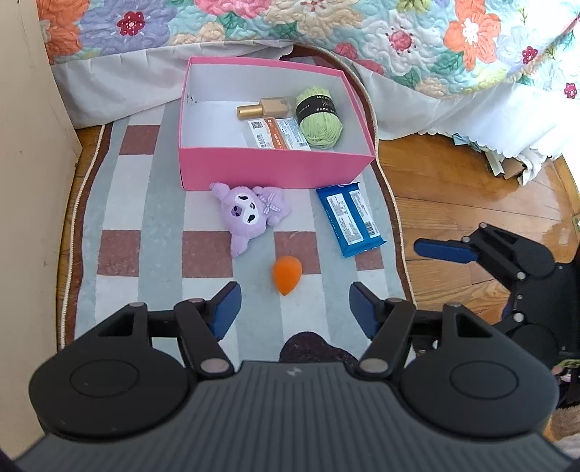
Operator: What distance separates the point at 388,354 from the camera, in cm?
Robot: Looking through the camera, the point at 388,354 is about 6.2 cm away.
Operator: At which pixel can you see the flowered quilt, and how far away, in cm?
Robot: 363,33, 36.9 cm
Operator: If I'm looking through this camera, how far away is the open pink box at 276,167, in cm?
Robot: The open pink box at 276,167 has a depth from the camera of 38.0 cm.
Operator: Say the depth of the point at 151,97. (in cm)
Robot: Measured from the camera, the point at 151,97 is 41.5 cm away.
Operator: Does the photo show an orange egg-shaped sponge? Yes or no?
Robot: Yes.
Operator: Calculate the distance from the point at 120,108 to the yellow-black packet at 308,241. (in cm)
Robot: The camera can't see the yellow-black packet from here.
